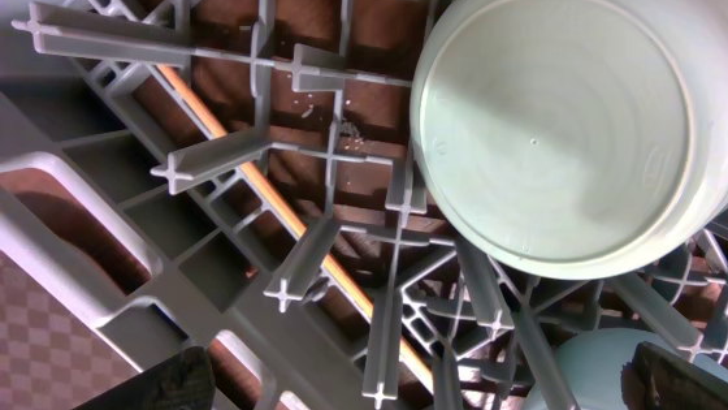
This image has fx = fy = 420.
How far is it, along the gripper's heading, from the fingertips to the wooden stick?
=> around 4.6 in
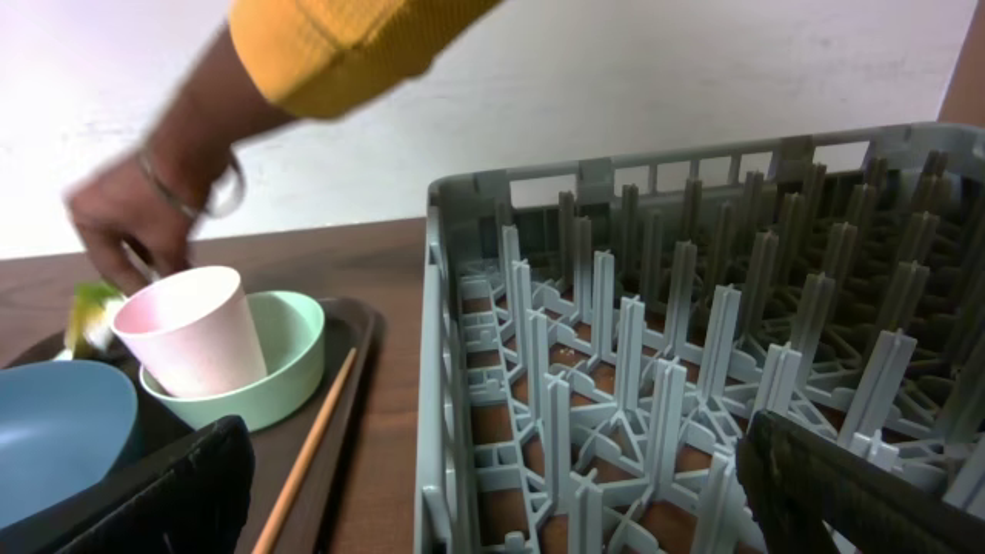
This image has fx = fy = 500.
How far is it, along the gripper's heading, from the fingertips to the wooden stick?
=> around 5.0 in
